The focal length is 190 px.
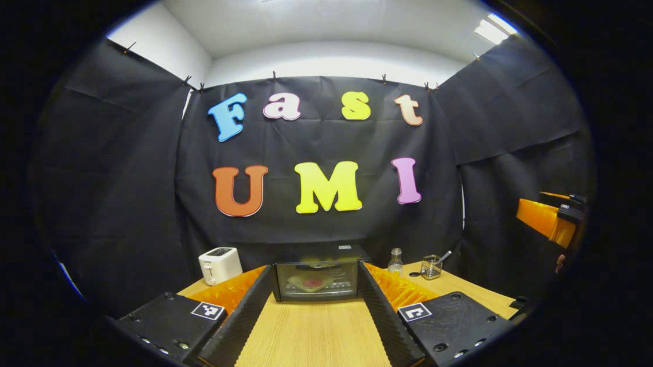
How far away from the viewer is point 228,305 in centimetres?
7.2

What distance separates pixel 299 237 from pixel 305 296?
15.38 inches

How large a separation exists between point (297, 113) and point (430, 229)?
1075 millimetres

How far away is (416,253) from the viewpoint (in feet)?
2.847

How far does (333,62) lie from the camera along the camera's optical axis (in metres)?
1.163

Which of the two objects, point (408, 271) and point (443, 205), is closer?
point (408, 271)

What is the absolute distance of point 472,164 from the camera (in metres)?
0.851

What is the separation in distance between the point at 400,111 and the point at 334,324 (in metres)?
1.262

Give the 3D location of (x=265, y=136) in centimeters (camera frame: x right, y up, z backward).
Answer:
(-34.1, 30.1, -97.0)

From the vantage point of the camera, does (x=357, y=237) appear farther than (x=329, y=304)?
Yes

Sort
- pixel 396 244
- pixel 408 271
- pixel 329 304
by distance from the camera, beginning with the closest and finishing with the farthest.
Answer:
pixel 329 304 < pixel 408 271 < pixel 396 244

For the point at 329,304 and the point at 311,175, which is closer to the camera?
the point at 329,304

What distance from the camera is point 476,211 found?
0.817 m

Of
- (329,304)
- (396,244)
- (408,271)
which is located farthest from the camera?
(396,244)

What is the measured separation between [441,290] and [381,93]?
4.132ft

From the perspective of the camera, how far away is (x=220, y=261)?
57.8cm

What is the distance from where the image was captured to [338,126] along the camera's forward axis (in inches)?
40.11

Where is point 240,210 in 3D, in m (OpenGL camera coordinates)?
(-0.449, -0.161, -0.884)

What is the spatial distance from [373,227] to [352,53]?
158.6cm

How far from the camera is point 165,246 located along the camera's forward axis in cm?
63.5

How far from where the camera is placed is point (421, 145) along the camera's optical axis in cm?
97.0

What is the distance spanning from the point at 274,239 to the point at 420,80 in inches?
66.11

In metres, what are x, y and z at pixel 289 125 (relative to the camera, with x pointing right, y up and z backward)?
(-0.205, 0.374, -0.989)
